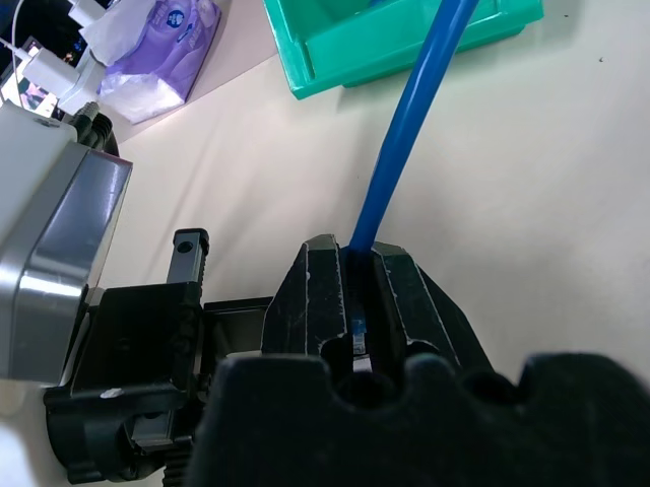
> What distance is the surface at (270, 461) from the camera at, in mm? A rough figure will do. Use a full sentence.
The range from the camera to the surface at (270, 461) is 46 mm.
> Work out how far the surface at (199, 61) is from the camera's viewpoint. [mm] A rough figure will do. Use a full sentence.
The z-distance from the camera to the surface at (199, 61) is 354 mm.
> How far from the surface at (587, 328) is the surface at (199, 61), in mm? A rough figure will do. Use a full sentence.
The Euclidean distance from the surface at (199, 61) to the surface at (587, 328) measures 355 mm.
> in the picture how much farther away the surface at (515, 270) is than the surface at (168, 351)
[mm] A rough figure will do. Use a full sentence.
How much farther the surface at (515, 270) is than the surface at (168, 351) from the camera: 31 mm.
